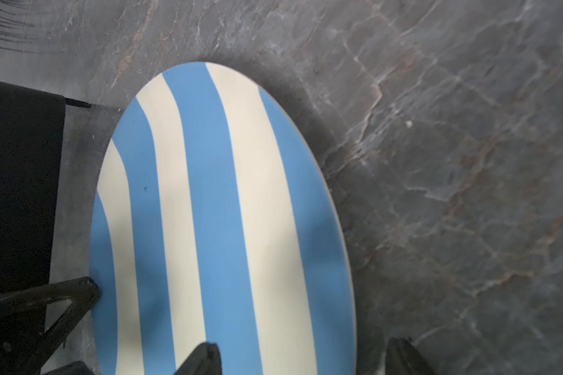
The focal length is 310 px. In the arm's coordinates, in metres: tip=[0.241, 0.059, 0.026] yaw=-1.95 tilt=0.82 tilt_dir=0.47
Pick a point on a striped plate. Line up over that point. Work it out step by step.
Striped plate: at (218, 260)
Where the gripper would land: (321, 341)
Gap right in the image ≈ -0.055 m
Gap up in the image ≈ 0.019 m
Image right, in the arm's axes = (cos(yaw), sin(yaw)) = (cos(-1.95), sin(-1.95)) = (-0.370, -0.929)
Image up, in the arm's axes = (-sin(yaw), cos(yaw)) = (0.929, -0.370)
Move = gap right × image right + gap up × image up = -0.055 × (-0.370, -0.929) + 0.019 × (0.929, -0.370) = (0.038, 0.044) m
Goal = tip + move = (0.241, 0.059) + (0.038, 0.044) = (0.279, 0.103) m
Length of the move = √(0.038² + 0.044²) = 0.058 m
Already lined up (within 0.02 m)? 0.058 ≥ 0.02, so no
